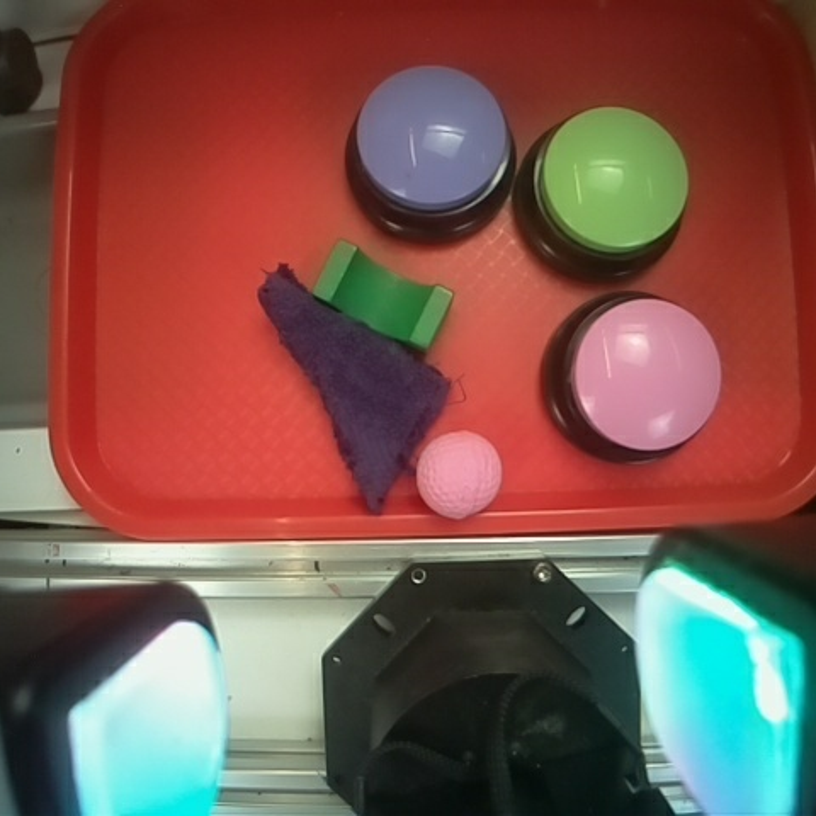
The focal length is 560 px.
gripper aperture needed for the light green button at (609, 184), in centimetres? Roughly is fine.
Answer: 7 centimetres.
I'm curious how wide the purple button at (434, 145) is. (Unit: centimetres) Roughly is fine.
Answer: 7 centimetres.
How distant is the dark purple knitted cloth at (357, 379) from the small green block at (381, 293), in centimetres? Roughly is fine.
Answer: 4 centimetres.
Camera distance of the dark purple knitted cloth, in centimetres? Roughly is fine.
Answer: 27 centimetres.
Please report the distance between the lens and the pink button at (645, 376). (Unit: centimetres) Roughly is fine.
Answer: 26 centimetres.
